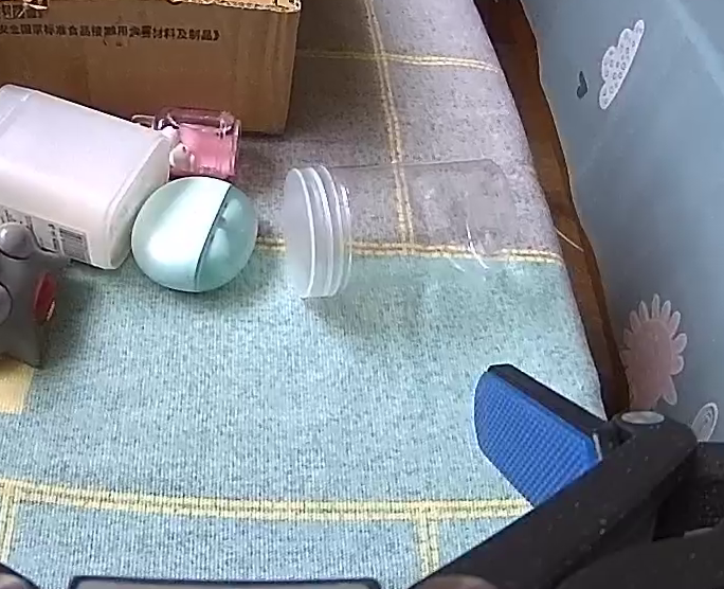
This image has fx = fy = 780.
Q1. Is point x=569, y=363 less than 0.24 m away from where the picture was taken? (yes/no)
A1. no

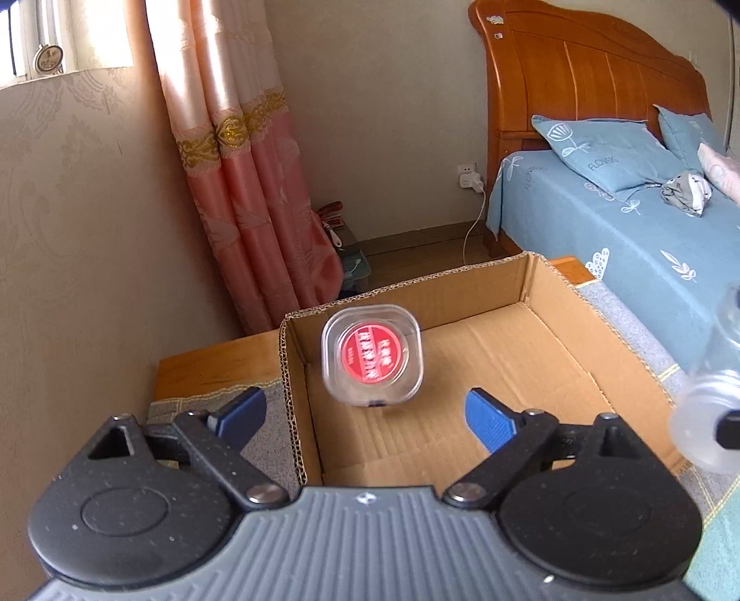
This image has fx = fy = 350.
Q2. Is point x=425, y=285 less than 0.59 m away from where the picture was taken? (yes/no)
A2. yes

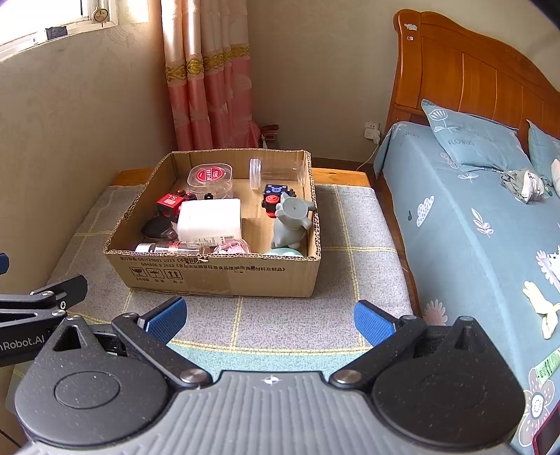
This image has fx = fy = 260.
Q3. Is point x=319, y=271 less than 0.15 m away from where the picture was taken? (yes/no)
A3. no

